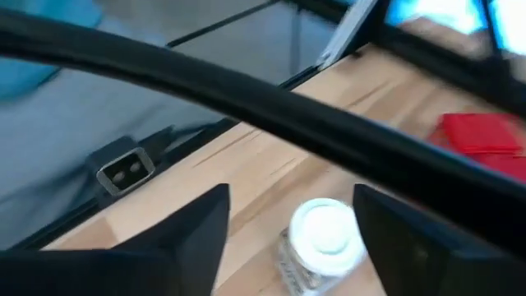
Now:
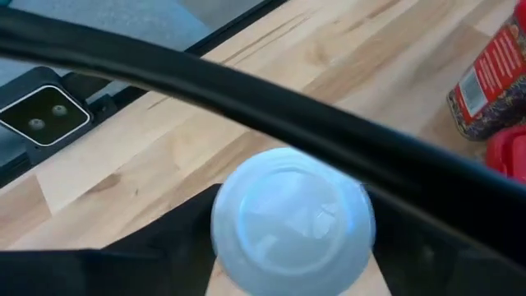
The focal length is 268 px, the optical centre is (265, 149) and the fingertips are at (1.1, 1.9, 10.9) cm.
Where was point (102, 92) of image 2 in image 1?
[164, 151]
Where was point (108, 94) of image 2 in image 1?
[165, 153]
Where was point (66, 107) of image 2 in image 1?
[141, 164]
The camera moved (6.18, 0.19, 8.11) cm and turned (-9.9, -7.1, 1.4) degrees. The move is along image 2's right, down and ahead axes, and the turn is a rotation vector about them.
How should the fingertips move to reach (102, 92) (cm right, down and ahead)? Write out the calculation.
Match in image 1: (164, 151)
Lens distortion: small
With the camera's turn undone = (164, 151) rotated by (9.9, 7.1, -1.4) degrees = (199, 107)
Disparity in x = 199 - 102 = 97 px
Pixels from centre = 199 - 265 = -66 px
Depth = (focal length · move right - pixels from centre · move ahead) / disparity = (268 · 6.18 - (-66) · 8.11) / 97 = (1656.24 - (-535.26)) / 97 = 2191.5 / 97 = 22.6 cm
Right of the camera ≈ -13.9 cm
Down from the camera ≈ -4.9 cm
Offset = (right, down, depth) - fingertips = (-13.9, -4.9, 22.6) - (1.1, 1.9, 10.9) = (-15.0, -6.8, 11.7) cm
Between the fingers? no
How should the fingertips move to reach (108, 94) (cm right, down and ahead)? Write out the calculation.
Match in image 1: (165, 153)
Lens distortion: small
With the camera's turn undone = (165, 153) rotated by (9.9, 7.1, -1.4) degrees = (200, 109)
Disparity in x = 200 - 108 = 92 px
Pixels from centre = 200 - 265 = -65 px
Depth = (focal length · move right - pixels from centre · move ahead) / disparity = (268 · 6.18 - (-65) · 8.11) / 92 = (1656.24 - (-527.15)) / 92 = 2183.39 / 92 = 23.7 cm
Right of the camera ≈ -14.0 cm
Down from the camera ≈ -5.0 cm
Offset = (right, down, depth) - fingertips = (-14.0, -5.0, 23.7) - (1.1, 1.9, 10.9) = (-15.1, -6.9, 12.8) cm
Between the fingers? no
